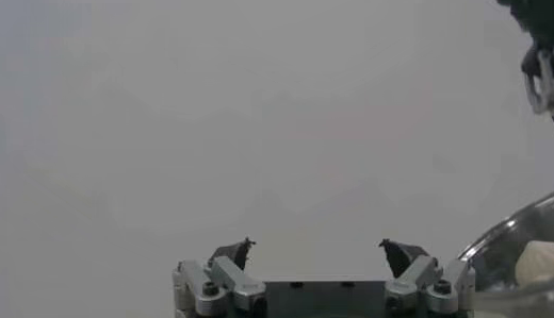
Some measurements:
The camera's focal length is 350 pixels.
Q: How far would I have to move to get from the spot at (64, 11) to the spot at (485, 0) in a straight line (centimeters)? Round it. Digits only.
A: 87
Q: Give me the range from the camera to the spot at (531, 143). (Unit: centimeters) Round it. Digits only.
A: 69
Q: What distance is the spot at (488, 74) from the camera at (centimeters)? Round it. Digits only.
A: 73
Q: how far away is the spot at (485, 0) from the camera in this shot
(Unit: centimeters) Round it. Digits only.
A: 77
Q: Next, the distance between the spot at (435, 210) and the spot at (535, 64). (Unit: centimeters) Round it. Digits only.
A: 39
